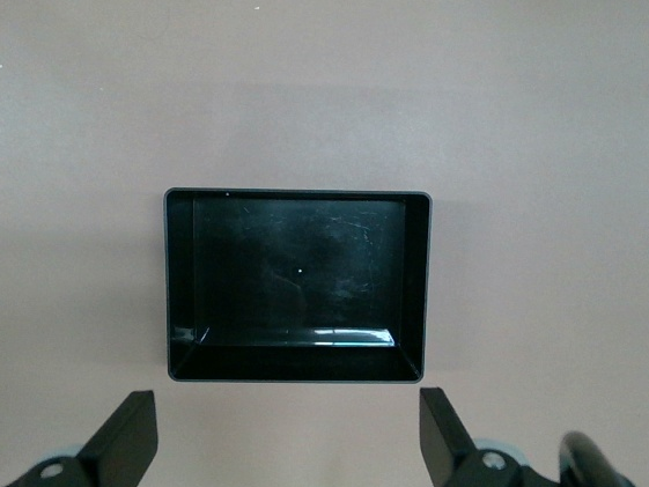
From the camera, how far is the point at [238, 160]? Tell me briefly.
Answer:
626mm from the camera.
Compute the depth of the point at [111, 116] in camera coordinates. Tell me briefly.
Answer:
613mm, roughly.
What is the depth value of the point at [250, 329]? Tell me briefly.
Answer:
The depth is 659mm.
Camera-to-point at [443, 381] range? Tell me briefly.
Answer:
It's 679mm away.
